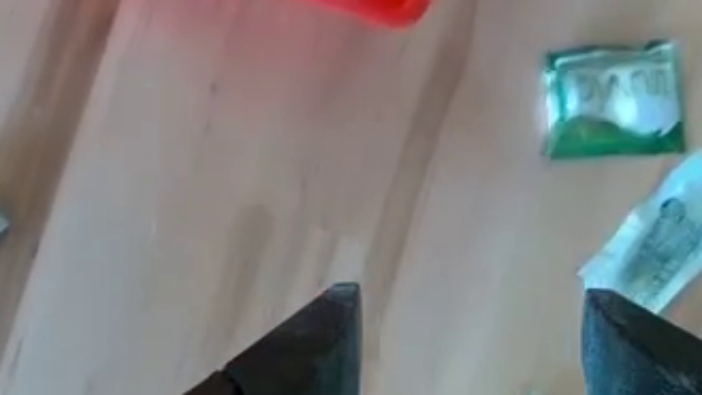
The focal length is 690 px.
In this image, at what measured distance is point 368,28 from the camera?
8.17 inches

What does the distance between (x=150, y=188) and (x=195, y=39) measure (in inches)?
1.73

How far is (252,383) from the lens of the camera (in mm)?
73

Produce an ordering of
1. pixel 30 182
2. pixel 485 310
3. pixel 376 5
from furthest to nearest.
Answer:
pixel 485 310
pixel 30 182
pixel 376 5

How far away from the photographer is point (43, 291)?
19.6cm

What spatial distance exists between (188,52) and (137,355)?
8.7 cm

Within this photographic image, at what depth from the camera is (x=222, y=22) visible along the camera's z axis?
0.201 meters

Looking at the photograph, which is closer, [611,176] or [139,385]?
[139,385]

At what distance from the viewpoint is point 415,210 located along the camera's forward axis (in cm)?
21.1

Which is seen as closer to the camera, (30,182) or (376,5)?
(376,5)

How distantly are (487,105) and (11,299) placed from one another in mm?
146

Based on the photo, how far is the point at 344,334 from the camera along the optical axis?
0.291ft

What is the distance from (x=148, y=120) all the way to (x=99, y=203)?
0.027 metres

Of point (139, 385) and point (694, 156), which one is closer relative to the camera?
point (139, 385)

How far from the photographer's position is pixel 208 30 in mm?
201

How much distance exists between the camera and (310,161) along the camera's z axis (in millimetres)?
206

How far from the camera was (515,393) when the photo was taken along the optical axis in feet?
0.716

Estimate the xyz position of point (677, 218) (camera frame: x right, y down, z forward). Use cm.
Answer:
(11.0, 0.7, 22.3)

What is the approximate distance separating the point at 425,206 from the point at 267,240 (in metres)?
0.049

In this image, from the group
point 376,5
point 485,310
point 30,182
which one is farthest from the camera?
point 485,310

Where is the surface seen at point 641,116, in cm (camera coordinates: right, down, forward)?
(9.5, -2.6, 21.7)

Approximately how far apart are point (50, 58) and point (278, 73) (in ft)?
0.199

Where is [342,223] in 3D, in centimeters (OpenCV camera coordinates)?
(-0.2, 0.8, 20.8)
